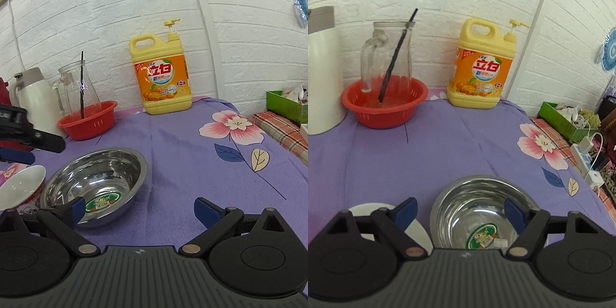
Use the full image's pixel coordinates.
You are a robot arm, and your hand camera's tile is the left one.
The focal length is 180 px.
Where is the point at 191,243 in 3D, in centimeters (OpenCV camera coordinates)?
(1.5, 3.4, 6.1)

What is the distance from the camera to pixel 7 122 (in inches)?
3.85

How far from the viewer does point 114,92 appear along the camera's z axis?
552 mm

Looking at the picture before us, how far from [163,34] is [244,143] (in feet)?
1.393

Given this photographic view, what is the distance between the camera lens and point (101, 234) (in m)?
0.178

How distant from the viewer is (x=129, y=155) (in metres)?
0.229

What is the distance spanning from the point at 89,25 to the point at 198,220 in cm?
60.5

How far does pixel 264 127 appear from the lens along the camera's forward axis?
1.619 feet

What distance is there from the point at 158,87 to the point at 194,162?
273mm

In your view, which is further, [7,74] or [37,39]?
[7,74]

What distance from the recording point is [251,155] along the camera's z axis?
9.26 inches

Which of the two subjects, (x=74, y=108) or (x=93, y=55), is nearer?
(x=74, y=108)

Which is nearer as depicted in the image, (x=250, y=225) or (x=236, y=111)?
(x=250, y=225)

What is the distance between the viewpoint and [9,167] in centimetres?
41.3

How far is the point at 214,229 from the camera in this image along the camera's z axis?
7.0 cm

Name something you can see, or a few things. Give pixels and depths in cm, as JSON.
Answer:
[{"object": "white thermos", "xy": [32, 100], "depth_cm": 39.9}, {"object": "white ceramic bowl", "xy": [20, 187], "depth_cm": 23.8}, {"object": "detergent jug", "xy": [162, 73], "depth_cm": 42.8}, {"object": "purple floral tablecloth", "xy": [188, 154], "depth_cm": 28.2}, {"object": "red basket", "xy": [88, 121], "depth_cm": 40.6}, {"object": "steel bowl", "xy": [96, 183], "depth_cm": 23.9}]

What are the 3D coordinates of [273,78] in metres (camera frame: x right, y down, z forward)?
(0.480, -0.296, 0.531)

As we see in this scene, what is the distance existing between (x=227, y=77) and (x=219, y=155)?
421 millimetres
